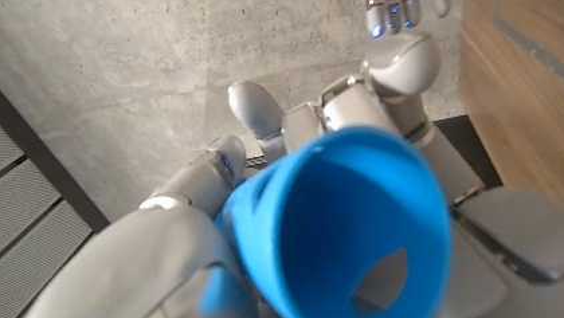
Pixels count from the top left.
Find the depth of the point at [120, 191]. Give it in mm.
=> It's roughly 1363 mm from the lens.
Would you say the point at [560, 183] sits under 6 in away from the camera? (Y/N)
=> N
